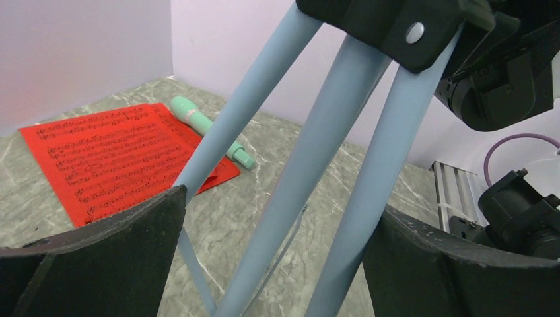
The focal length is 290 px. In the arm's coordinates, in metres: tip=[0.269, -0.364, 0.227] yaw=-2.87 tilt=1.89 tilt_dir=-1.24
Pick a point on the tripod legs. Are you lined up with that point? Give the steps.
Tripod legs: pixel (310, 172)
Spot straight below the gripper: (267, 193)
Offset right in the image: about 0.014 m
Offset up in the image: about -0.021 m (as if seen from straight overhead; perspective puts the point's pixel above the landing spot)
Image right, in the arm's axes = (cos(yaw), sin(yaw)) = (cos(-2.87), sin(-2.87)) = (-0.963, -0.268)
Image up, in the arm's axes = (-sin(yaw), cos(yaw)) = (0.268, -0.963)
Move = offset right * image right + offset up * image up = 0.014 * (-0.963, -0.268) + (-0.021) * (0.268, -0.963) = (-0.019, 0.016) m
Goal = tip + move = (0.269, -0.364) + (-0.019, 0.016) = (0.250, -0.348) m
Length of the move = sqrt((-0.019)^2 + 0.016^2) = 0.025 m
Lined up (within 0.02 m)? 0.025 >= 0.02, so no
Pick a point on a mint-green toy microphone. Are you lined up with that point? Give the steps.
Mint-green toy microphone: pixel (197, 119)
Spot straight below the gripper: (267, 193)
Offset right in the image: about -0.132 m
Offset up in the image: about 0.383 m
Image right, in the arm's axes = (cos(yaw), sin(yaw)) = (cos(-2.87), sin(-2.87)) = (-0.963, -0.268)
Image up, in the arm's axes = (-sin(yaw), cos(yaw)) = (0.268, -0.963)
Move = offset right * image right + offset up * image up = -0.132 * (-0.963, -0.268) + 0.383 * (0.268, -0.963) = (0.230, -0.333) m
Goal = tip + move = (0.269, -0.364) + (0.230, -0.333) = (0.499, -0.697) m
Length of the move = sqrt(0.230^2 + (-0.333)^2) = 0.405 m
Lined up (within 0.02 m)? 0.405 >= 0.02, so no
